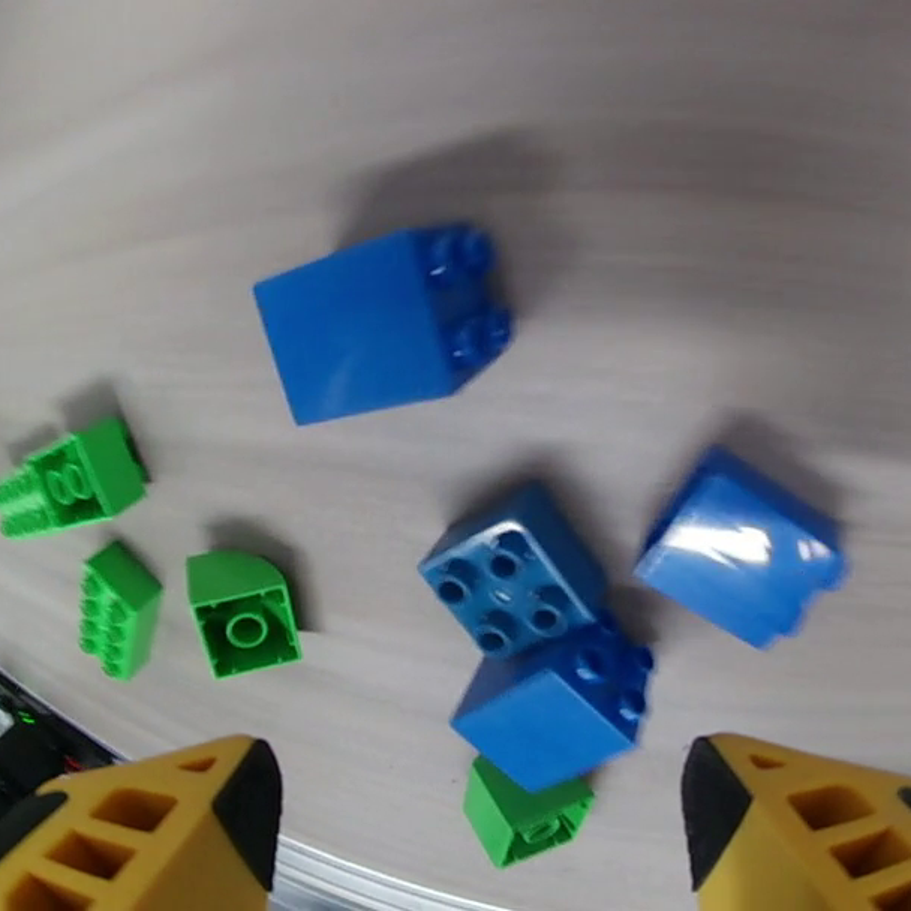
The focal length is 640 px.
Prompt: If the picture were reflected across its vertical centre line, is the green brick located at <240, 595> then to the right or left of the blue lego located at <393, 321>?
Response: Right

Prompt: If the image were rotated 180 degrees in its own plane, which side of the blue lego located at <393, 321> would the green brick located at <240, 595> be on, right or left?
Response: Right

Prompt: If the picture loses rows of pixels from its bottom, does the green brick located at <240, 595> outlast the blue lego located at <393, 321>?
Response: No

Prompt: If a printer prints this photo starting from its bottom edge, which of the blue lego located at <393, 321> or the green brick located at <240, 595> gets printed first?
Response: The green brick

